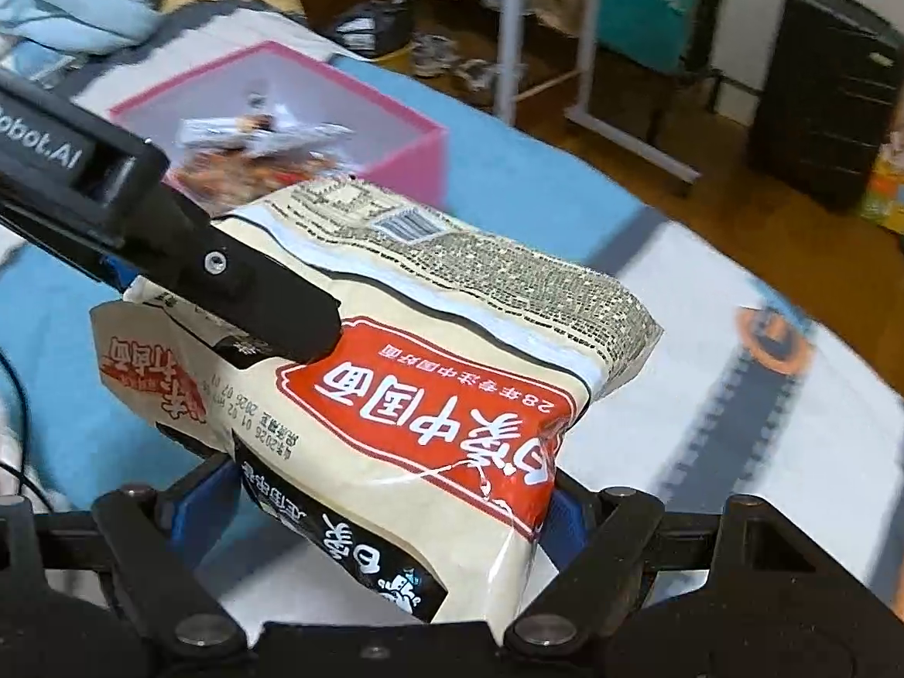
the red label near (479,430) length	5.6 cm
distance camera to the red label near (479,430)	11.5 cm
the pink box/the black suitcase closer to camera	The pink box
